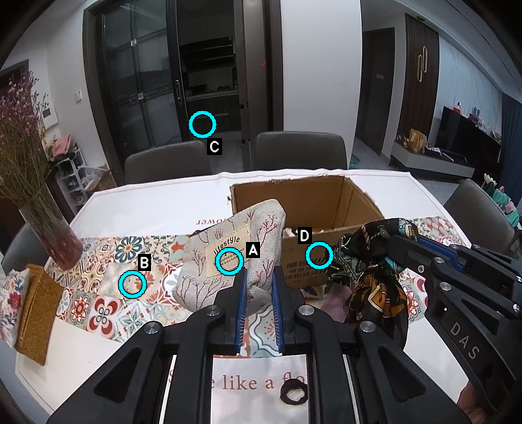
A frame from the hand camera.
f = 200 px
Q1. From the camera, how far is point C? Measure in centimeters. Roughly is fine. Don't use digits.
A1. Three hundred nine centimetres

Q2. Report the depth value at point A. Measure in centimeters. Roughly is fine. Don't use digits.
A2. Fifteen centimetres

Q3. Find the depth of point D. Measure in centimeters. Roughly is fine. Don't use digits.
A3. Twenty-nine centimetres

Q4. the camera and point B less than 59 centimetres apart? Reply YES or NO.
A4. YES

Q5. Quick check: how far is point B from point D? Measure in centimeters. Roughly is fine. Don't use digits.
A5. Thirty-nine centimetres

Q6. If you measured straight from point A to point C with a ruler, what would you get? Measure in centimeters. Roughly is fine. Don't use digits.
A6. Three hundred fifty-four centimetres

